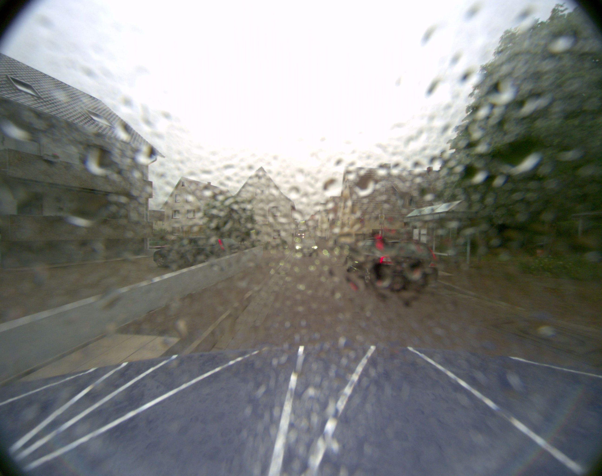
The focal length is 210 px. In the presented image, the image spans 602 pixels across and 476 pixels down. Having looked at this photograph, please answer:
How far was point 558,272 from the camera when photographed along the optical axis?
22.8 feet

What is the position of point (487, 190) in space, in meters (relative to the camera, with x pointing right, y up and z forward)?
(7.15, 1.91, 8.15)

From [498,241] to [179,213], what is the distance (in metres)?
41.6

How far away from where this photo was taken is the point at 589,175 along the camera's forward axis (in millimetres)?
5687

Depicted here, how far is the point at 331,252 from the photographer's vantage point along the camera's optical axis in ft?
70.1

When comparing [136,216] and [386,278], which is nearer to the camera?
[386,278]

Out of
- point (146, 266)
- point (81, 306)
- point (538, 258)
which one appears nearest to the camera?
point (81, 306)

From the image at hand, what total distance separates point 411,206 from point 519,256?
39.3ft

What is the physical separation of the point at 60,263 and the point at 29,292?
722 centimetres

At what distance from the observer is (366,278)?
681 cm

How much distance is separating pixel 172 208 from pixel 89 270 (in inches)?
1112

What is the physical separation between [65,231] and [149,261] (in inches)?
152

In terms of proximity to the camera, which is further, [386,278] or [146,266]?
[146,266]

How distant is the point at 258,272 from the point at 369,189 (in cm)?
2065

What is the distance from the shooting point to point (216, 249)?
9107 mm

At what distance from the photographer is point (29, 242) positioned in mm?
9461

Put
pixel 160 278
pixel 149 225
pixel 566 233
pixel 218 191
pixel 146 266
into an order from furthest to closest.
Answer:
pixel 218 191 → pixel 566 233 → pixel 149 225 → pixel 146 266 → pixel 160 278

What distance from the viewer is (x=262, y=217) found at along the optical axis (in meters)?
26.4

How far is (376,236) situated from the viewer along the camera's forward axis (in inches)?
845

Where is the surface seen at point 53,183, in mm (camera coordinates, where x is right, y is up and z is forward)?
(-11888, 2715, 10116)

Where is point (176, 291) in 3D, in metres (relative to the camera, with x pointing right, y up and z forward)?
(-2.55, -1.04, 4.29)

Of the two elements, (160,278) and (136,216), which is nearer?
(160,278)

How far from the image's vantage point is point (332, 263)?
486 inches
